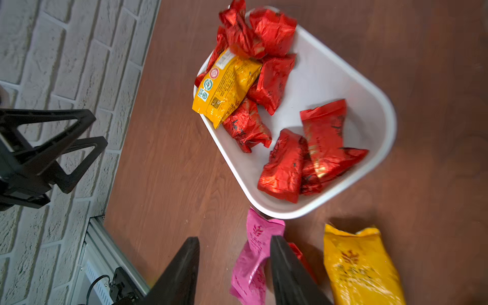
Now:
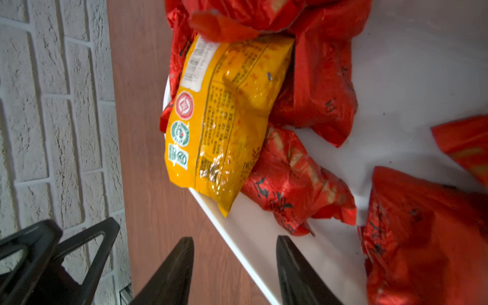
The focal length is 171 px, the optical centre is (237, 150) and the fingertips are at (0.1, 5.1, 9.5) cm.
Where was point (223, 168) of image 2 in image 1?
[222, 103]
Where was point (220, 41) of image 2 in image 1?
[236, 54]
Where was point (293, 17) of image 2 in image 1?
[262, 56]
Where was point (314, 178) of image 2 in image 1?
[257, 122]
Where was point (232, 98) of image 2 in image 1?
[234, 76]
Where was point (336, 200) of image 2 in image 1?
[262, 132]
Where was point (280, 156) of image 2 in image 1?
[247, 110]
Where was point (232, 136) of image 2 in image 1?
[230, 90]
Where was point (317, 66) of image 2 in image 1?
[268, 76]
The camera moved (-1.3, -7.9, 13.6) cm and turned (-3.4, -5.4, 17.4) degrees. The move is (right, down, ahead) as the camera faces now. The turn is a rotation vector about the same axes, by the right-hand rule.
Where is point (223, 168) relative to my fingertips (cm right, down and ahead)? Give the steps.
Match in image 1: (222, 103)
Lens distortion: small, but non-square pixels can throw off triangulation
Estimated depth ~ 10.0 cm
Right of the camera = (x - centre x) * depth / focal length = (223 - 237) * 10.0 / 171 = -0.8 cm
Down from the camera = (y - centre y) * depth / focal length = (168 - 150) * 10.0 / 171 = 1.1 cm
From the fingertips = (right, down, depth) - fingertips = (-0.8, 1.1, 10.0) - (0.1, 5.1, 9.5) = (-0.9, -4.0, 0.5) cm
Between the fingers? no
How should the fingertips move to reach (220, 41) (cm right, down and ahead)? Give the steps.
Match in image 1: (236, 54)
Lens distortion: small
With the camera's turn undone = (236, 54) rotated by (3.4, 5.4, -17.4) degrees = (221, 43)
Disparity in y = 43 - 41 = 2 px, too small to triangulate
Estimated depth ~ 9.1 cm
Right of the camera ~ -0.9 cm
Down from the camera ~ -5.4 cm
From the fingertips = (right, down, depth) - fingertips = (-0.9, -5.4, 9.1) - (0.1, 5.1, 9.5) = (-1.0, -10.5, -0.4) cm
Between the fingers? no
